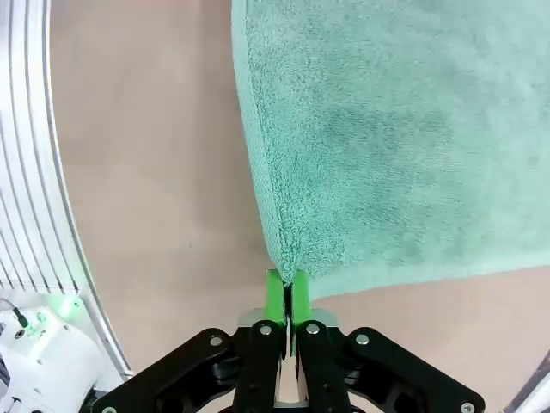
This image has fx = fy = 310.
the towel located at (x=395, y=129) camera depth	16.0 cm
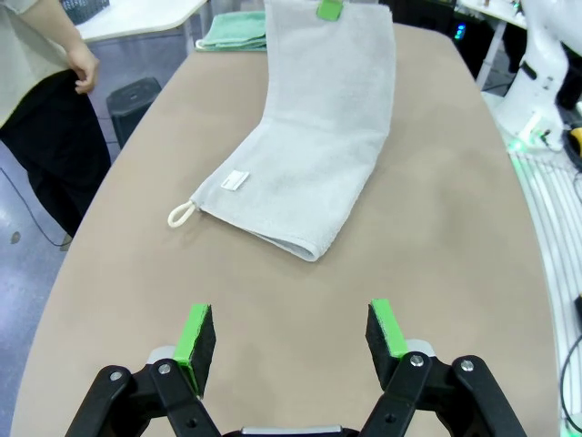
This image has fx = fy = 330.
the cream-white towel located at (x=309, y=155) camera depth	42.3 cm
